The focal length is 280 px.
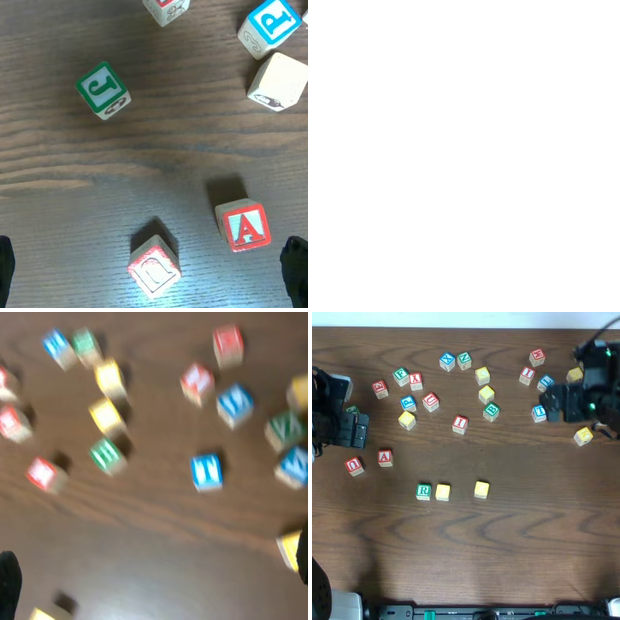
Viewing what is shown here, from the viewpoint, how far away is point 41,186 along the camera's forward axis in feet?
0.768

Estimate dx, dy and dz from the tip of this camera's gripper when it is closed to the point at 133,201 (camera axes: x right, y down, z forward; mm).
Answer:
(-13, 6, 137)

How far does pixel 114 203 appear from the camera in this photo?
233 mm

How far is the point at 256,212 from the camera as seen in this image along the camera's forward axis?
201 millimetres

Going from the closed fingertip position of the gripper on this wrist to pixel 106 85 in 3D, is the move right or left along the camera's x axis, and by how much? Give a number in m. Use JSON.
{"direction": "left", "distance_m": 0.031}

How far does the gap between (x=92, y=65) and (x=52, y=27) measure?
0.049 m

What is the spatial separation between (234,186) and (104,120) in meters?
0.122

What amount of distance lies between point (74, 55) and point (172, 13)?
90mm

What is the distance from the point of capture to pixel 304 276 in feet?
0.260

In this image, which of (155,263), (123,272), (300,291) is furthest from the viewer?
(123,272)

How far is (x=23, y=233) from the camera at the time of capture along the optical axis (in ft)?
0.764

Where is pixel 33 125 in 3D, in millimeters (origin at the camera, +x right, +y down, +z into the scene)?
(-104, -24, 236)

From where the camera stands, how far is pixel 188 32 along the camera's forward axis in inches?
9.34

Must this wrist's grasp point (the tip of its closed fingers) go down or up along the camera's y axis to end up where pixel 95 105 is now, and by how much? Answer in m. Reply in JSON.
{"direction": "up", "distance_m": 0.070}

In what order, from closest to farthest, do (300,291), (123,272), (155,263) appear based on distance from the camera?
1. (300,291)
2. (155,263)
3. (123,272)

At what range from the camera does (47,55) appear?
0.781 ft

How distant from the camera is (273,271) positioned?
22.9 cm

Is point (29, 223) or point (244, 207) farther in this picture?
point (29, 223)

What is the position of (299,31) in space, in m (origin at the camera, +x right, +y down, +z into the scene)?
(0.122, -0.103, 0.236)

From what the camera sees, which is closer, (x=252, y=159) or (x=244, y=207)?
(x=244, y=207)

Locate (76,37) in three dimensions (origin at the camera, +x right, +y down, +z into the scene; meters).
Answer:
(-0.067, -0.101, 0.238)

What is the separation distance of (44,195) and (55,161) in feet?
0.101

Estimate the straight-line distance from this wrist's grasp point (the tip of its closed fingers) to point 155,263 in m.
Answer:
0.115

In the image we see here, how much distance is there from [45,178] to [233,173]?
0.159 m

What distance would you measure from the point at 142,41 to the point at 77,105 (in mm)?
78

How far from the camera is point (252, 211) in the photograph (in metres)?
0.201

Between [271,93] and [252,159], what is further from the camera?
[252,159]
